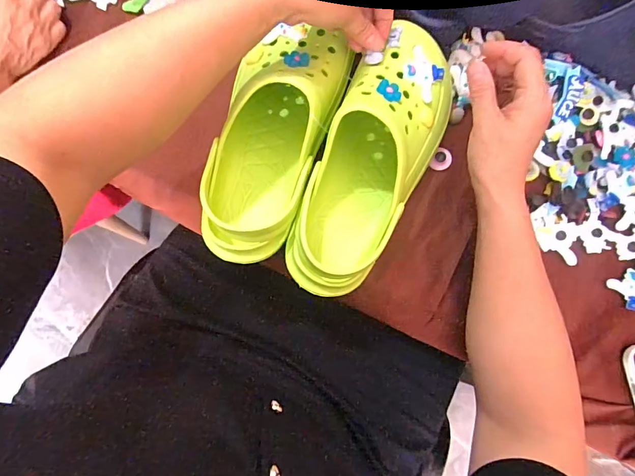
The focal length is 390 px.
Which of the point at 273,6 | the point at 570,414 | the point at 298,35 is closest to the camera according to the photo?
the point at 273,6

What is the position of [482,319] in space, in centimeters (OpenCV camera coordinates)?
(15.8, 7.8, 37.5)

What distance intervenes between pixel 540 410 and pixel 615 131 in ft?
1.01

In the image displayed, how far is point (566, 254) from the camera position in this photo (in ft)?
1.37

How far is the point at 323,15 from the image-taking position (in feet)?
1.06

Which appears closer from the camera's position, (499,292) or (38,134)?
(38,134)

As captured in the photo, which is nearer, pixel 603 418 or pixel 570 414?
pixel 570 414

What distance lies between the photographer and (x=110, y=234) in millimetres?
1033

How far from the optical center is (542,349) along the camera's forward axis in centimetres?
34.9

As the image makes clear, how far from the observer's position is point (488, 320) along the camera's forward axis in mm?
371

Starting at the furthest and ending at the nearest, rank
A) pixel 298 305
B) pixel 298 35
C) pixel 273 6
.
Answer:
pixel 298 305, pixel 298 35, pixel 273 6

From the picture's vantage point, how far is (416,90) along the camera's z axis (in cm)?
38.9

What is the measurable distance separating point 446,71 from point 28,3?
1.446ft

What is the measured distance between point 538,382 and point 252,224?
302 millimetres

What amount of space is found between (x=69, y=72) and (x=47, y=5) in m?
0.27

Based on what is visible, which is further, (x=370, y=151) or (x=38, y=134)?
(x=370, y=151)

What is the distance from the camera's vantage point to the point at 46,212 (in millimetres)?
252

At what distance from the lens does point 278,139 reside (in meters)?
0.43

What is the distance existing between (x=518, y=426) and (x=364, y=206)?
0.24 meters

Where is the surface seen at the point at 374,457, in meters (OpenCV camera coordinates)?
(0.062, 0.238, 0.425)

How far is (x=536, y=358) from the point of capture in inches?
13.70

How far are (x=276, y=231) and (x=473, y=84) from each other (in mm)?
224

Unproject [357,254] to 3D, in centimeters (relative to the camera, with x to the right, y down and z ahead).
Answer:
(4.1, 1.7, 40.4)
